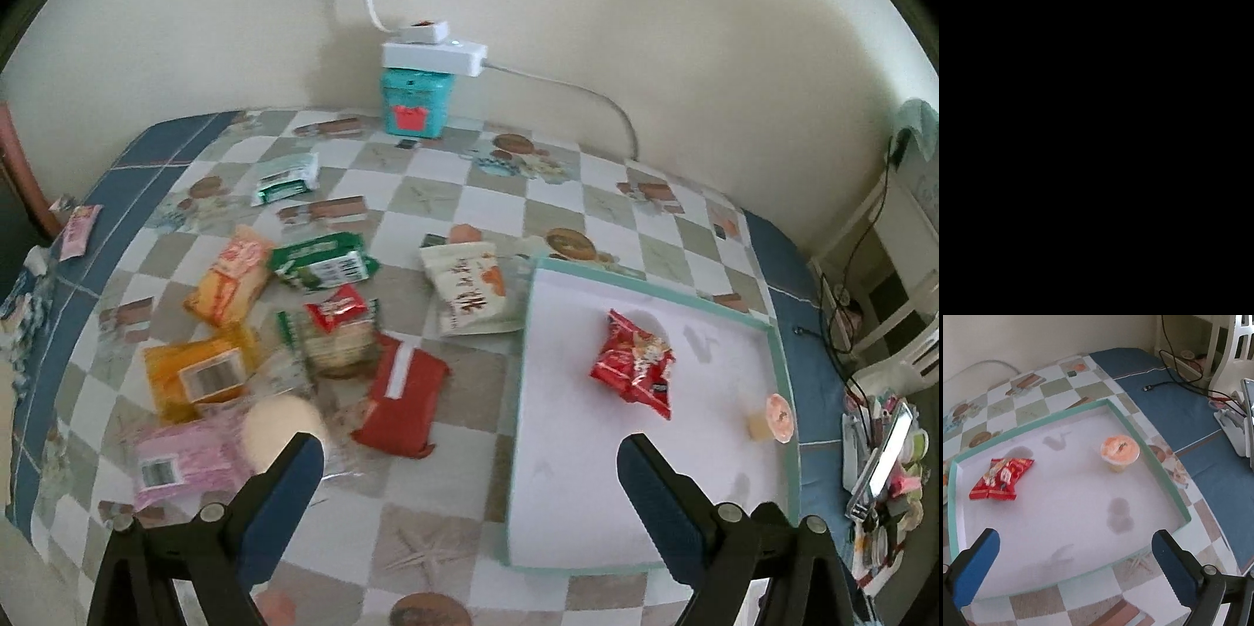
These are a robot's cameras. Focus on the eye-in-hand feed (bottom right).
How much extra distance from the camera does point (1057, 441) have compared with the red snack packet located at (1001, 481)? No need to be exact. 8 cm.
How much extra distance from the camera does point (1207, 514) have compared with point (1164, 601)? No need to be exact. 6 cm.
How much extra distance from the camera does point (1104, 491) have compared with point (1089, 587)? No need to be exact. 6 cm.
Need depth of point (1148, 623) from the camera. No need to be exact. 15 cm.
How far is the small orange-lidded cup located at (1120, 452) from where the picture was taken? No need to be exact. 23 cm.
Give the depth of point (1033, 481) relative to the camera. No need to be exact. 25 cm.
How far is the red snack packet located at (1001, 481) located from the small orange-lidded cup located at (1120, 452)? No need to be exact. 15 cm.
